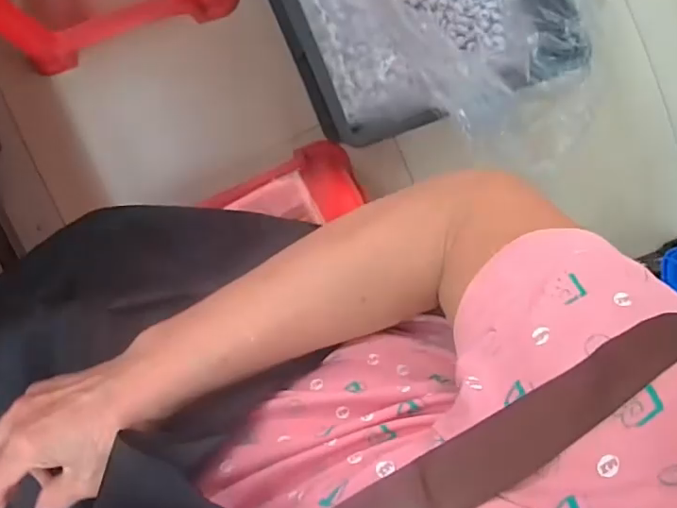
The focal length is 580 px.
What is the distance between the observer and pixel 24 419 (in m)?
0.283

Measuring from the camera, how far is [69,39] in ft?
2.630

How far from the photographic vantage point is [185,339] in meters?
0.296

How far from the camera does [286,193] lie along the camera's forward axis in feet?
1.704

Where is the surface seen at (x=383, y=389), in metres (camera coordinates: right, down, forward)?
(0.025, 0.071, 0.302)

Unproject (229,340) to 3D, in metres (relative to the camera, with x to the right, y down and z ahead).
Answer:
(-0.055, 0.044, 0.292)

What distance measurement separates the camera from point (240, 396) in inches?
12.06

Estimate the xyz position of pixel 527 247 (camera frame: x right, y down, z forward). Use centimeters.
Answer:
(8.2, -0.3, 24.1)

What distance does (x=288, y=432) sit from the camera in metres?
0.293

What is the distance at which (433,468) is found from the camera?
0.596ft

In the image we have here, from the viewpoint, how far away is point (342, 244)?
29.8 cm

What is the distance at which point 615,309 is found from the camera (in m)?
0.201
